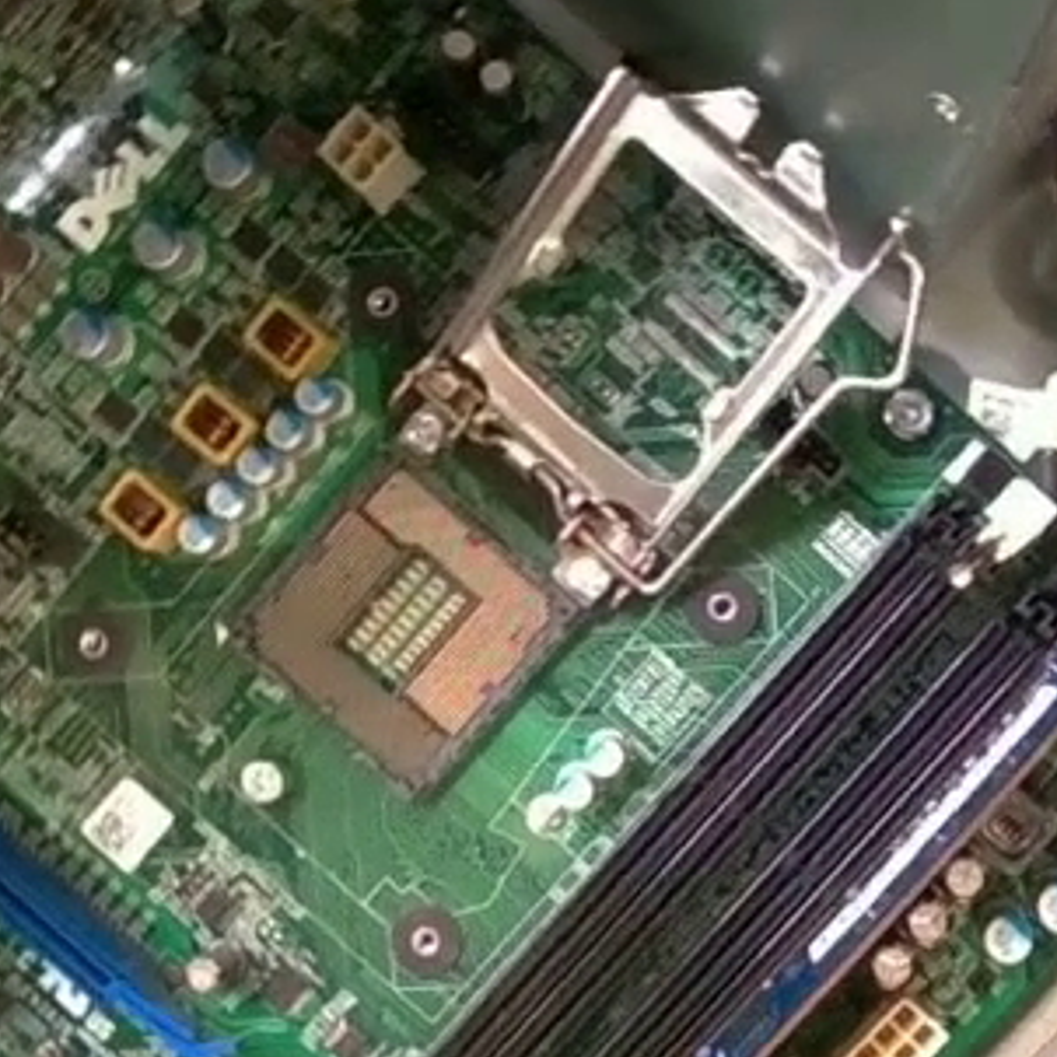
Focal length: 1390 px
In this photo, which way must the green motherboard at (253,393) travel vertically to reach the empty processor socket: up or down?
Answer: Down.
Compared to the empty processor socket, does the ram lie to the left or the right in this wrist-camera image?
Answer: Right.
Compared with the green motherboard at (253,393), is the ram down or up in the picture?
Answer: Down.
